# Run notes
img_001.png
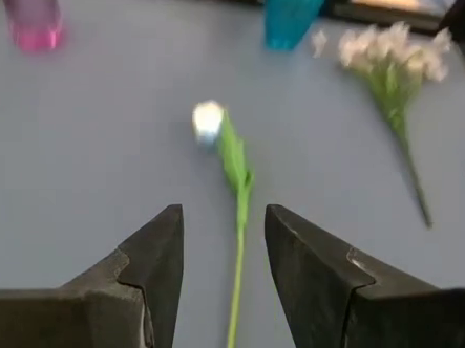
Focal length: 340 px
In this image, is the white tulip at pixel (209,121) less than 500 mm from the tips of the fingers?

Yep

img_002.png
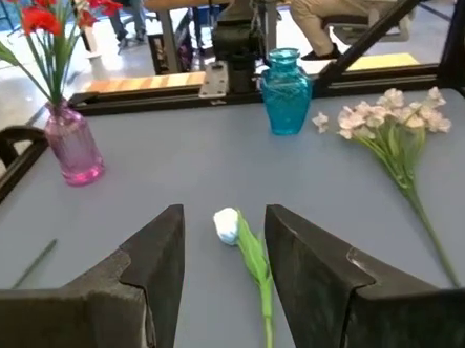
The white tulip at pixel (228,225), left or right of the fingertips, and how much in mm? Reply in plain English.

Measured sideways from the fingers, the position of the white tulip at pixel (228,225) is 27 mm to the right.

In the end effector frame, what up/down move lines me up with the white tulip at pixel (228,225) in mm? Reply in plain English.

On the wrist cam picture, the white tulip at pixel (228,225) is away from where the fingers aim, vertically, by 137 mm down.

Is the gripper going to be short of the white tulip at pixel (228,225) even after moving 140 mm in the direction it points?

Yep

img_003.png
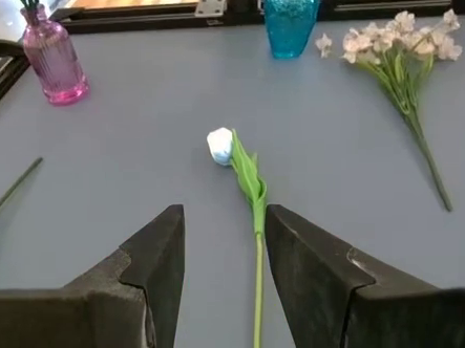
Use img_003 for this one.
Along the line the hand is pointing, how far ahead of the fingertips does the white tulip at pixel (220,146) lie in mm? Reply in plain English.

The fingertips would come level with the white tulip at pixel (220,146) after a forward move of 245 mm.

